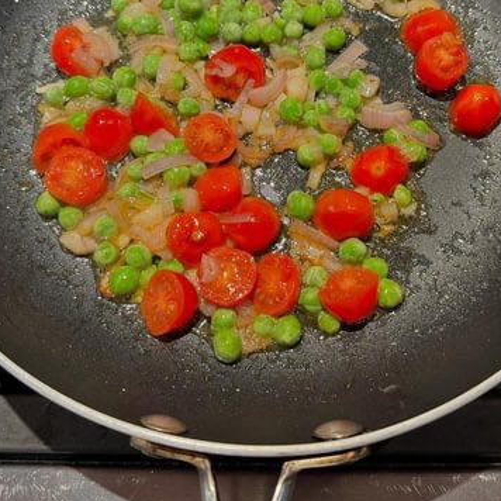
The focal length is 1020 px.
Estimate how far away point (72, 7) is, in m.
0.508
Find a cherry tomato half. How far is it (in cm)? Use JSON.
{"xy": [168, 303], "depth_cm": 42.3}
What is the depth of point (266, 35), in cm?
49.5
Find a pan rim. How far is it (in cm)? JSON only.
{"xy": [242, 446], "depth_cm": 36.5}
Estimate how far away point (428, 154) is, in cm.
47.1
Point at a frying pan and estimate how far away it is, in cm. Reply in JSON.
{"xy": [470, 190], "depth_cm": 46.2}
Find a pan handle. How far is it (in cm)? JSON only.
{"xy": [279, 487], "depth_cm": 35.7}
